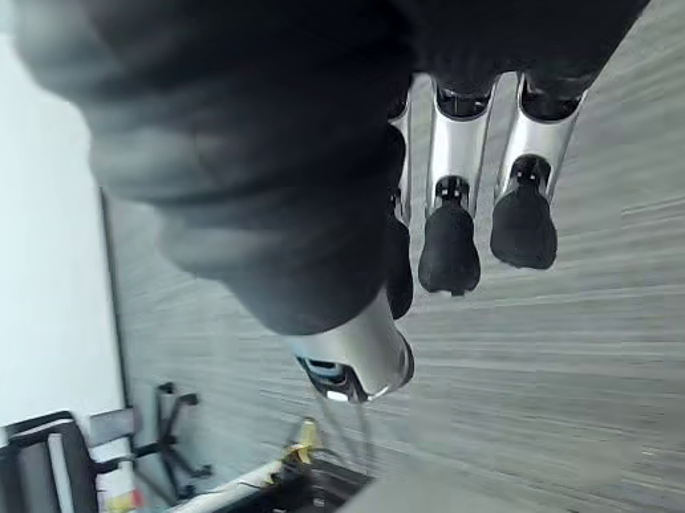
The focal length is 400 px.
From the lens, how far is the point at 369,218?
6.2 centimetres

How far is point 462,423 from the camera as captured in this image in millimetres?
701

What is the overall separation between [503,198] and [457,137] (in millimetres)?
26

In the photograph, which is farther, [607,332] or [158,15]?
[607,332]

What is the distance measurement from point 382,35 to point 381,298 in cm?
4.3

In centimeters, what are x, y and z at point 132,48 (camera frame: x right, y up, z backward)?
(-2.1, 2.1, -4.1)

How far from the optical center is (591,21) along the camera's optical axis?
0.064 meters

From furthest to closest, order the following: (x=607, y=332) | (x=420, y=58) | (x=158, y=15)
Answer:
(x=607, y=332)
(x=420, y=58)
(x=158, y=15)

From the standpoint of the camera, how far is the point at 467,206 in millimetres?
140

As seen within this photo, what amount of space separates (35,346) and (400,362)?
2.526m

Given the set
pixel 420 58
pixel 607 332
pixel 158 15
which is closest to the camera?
pixel 158 15

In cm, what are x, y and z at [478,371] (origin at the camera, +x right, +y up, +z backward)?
(23.3, -19.8, -67.6)

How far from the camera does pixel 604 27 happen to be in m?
0.065

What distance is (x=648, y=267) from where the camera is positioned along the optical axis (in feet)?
1.600

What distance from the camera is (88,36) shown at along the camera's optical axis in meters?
0.041

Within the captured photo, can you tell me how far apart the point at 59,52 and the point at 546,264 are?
13.3cm

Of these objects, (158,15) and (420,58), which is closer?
(158,15)

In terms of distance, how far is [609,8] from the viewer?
6.1 cm

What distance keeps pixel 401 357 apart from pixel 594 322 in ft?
1.852

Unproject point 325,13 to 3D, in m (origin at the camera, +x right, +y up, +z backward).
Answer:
(-0.002, 0.027, -0.045)

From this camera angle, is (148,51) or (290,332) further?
(290,332)

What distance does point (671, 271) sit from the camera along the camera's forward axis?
1.548ft
